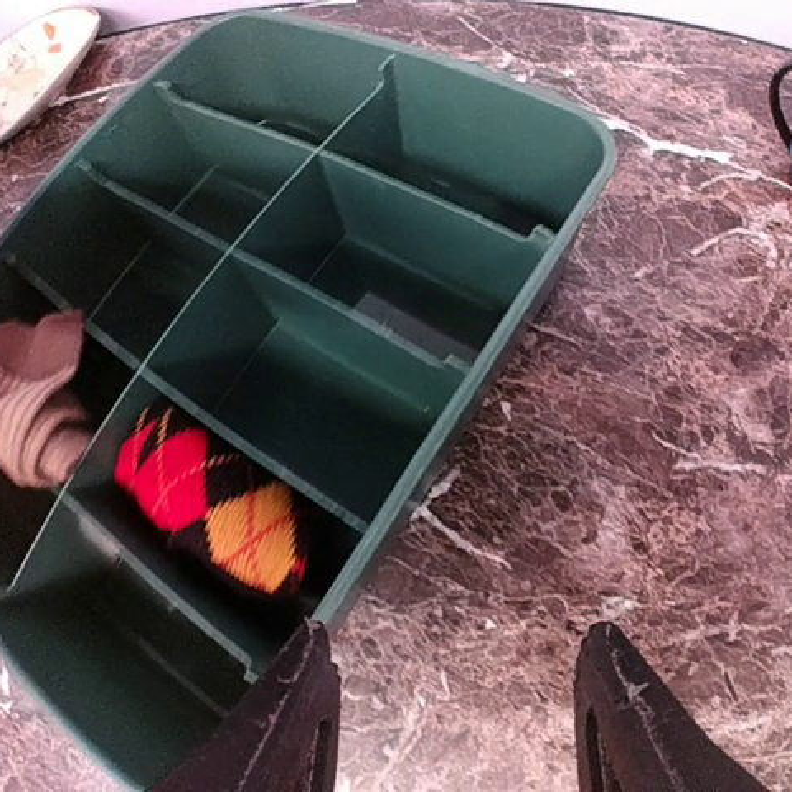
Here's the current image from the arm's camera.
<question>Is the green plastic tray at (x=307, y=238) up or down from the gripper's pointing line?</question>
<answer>Up</answer>
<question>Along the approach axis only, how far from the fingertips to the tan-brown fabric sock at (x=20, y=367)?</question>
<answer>4.5 inches</answer>
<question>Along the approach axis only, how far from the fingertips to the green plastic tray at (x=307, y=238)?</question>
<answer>7.7 inches</answer>
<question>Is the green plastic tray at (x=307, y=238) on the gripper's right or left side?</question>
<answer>Left</answer>
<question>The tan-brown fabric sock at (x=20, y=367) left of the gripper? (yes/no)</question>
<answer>Yes</answer>
